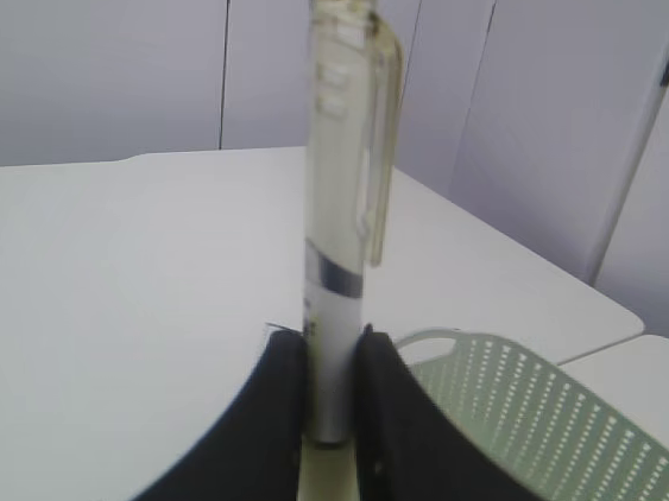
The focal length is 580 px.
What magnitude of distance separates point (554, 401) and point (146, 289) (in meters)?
0.37

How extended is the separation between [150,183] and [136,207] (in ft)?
0.25

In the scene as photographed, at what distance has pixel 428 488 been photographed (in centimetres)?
7.0

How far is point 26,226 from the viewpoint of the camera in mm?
637

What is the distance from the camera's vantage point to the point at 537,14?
0.85 m

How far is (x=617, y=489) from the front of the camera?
1.235 feet

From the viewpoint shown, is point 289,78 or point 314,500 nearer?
point 314,500

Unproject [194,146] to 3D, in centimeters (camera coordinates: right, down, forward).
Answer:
(-25.5, -18.9, 104.9)

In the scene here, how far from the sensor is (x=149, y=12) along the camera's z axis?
2.930ft

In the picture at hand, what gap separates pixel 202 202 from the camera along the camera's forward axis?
755 millimetres

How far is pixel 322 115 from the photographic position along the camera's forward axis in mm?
94

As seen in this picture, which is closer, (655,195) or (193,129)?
(655,195)

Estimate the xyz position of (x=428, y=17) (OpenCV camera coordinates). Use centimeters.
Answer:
(17.2, -42.9, 106.3)

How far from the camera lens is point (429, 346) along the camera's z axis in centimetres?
55.8

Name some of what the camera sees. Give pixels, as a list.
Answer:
- clear pen [340, 278]

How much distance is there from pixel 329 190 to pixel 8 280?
1.784ft

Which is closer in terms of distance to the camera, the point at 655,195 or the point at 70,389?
the point at 70,389

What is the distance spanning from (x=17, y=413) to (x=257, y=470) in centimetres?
41.1
